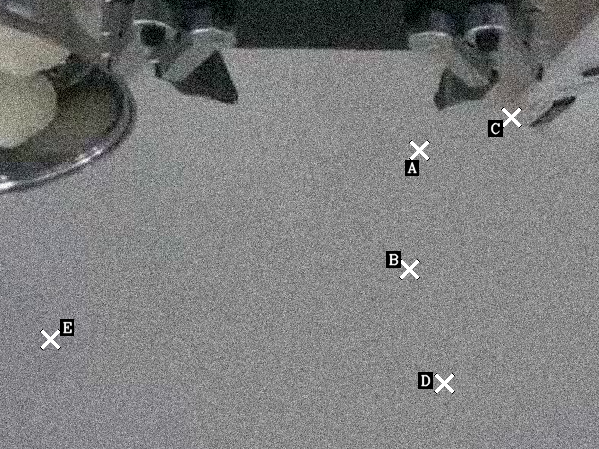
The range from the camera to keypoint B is 68.5 centimeters.
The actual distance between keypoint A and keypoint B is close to 16.9 centimeters.
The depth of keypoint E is 65.4 centimeters.
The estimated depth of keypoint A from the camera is 70.8 centimeters.
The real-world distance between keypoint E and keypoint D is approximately 49.8 centimeters.
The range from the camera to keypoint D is 66.4 centimeters.
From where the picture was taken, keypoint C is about 71.6 centimeters away.
